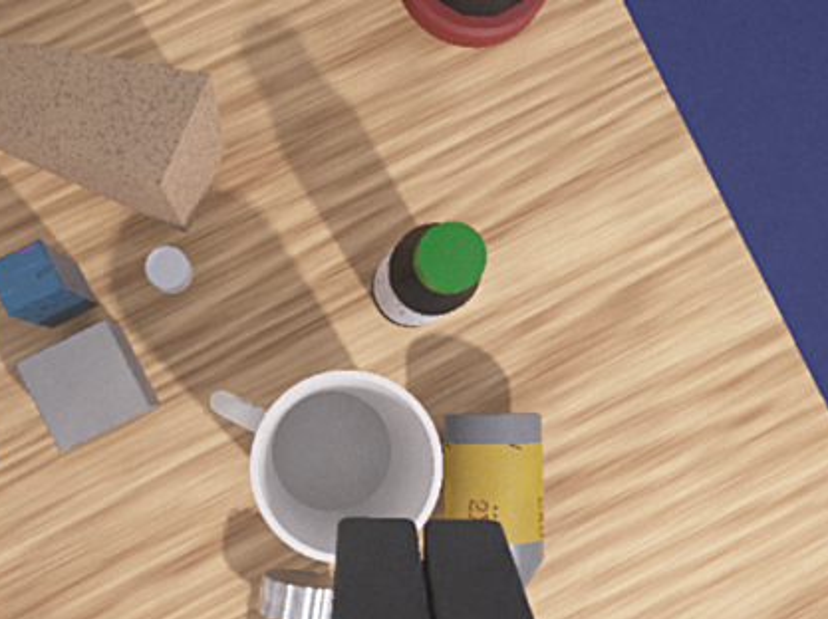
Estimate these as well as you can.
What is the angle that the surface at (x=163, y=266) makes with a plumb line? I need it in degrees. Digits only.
90
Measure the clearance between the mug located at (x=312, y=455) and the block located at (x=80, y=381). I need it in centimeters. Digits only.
3.1
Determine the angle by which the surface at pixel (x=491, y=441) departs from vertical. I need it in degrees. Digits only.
75
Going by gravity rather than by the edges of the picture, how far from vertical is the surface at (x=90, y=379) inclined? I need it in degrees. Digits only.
90
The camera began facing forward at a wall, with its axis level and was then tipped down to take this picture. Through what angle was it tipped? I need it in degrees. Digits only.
80
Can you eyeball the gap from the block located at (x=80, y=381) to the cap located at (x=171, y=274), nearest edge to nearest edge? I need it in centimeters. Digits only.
2.9
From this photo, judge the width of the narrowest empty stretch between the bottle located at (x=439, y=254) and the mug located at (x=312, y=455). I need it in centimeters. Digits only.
3.8
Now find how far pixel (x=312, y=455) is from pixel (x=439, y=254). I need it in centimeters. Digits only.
16.2
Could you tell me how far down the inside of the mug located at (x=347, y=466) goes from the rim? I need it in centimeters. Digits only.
10.7
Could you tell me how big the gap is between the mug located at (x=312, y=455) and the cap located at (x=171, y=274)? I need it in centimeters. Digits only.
6.4
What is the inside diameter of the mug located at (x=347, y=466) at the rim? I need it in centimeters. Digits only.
7.7
